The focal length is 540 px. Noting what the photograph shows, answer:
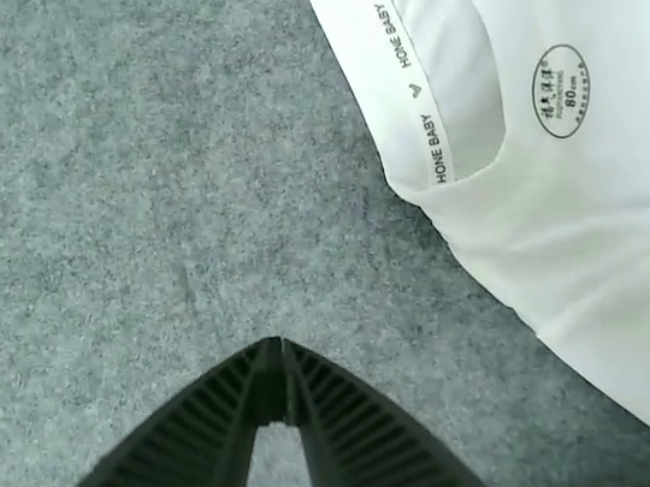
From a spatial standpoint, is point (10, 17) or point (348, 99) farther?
point (10, 17)

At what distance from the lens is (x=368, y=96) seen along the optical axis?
0.711 feet

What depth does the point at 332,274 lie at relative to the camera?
0.714 ft

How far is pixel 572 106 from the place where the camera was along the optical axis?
0.661ft

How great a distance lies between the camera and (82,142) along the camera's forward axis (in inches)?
9.43

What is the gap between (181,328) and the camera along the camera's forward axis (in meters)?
0.229

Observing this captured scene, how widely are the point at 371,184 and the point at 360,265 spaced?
0.032 metres

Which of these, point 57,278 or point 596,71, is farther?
point 57,278

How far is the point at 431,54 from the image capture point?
0.213 meters

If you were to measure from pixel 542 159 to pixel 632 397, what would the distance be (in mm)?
91

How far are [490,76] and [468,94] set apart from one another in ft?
0.033

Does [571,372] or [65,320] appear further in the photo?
[65,320]

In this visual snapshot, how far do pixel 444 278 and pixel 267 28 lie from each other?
124 mm

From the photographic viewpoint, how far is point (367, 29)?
21.8cm

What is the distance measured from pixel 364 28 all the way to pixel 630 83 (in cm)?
9.9

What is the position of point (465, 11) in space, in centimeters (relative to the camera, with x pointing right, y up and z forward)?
(5.3, 8.8, 21.1)

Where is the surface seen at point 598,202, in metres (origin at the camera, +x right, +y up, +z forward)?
(0.099, 0.015, 0.200)

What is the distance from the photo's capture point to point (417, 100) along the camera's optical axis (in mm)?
213

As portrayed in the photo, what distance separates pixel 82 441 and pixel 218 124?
15.1 cm

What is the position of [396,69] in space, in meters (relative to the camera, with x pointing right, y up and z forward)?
(0.028, 0.068, 0.215)

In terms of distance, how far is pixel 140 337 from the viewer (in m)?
0.232
